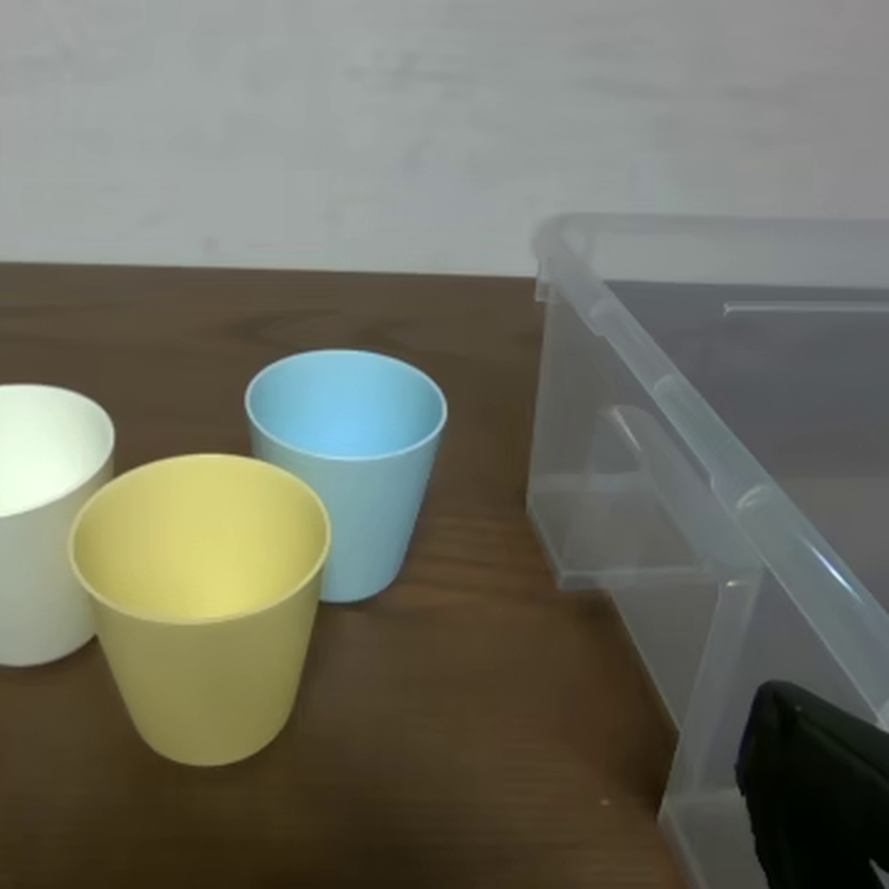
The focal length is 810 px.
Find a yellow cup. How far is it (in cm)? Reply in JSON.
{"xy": [198, 539], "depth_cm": 28.0}
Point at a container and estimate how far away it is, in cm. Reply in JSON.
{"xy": [828, 445], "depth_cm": 41.1}
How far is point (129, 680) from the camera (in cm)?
24.2
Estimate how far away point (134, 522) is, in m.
0.262
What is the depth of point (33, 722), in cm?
28.1
